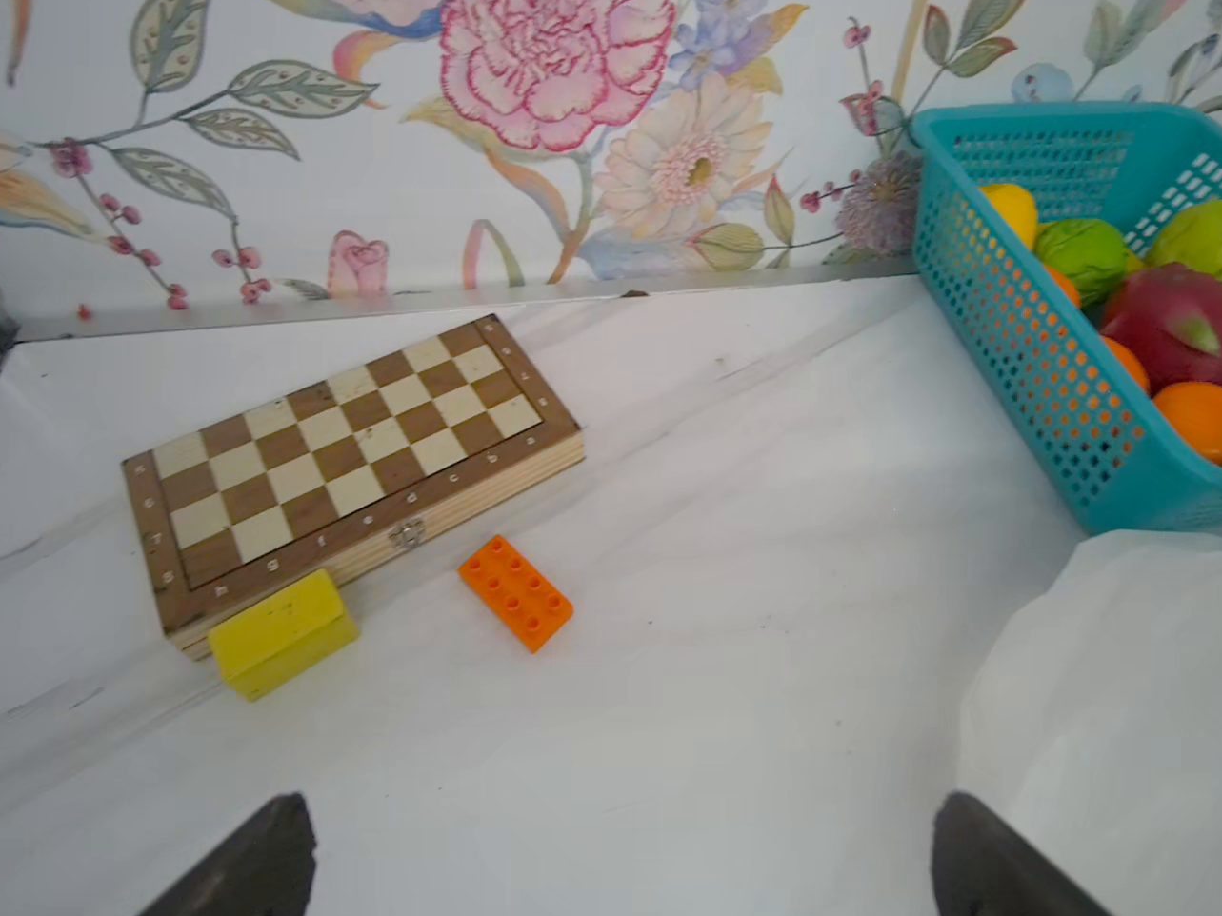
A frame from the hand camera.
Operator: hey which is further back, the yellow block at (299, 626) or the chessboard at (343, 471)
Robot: My answer is the chessboard.
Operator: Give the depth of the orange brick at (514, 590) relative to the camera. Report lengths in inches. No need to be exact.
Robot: Roughly 14 in.
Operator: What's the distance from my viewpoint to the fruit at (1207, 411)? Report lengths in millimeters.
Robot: It's 378 mm away.
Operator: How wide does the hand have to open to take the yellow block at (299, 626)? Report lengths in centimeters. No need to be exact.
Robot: It measures about 4 cm.
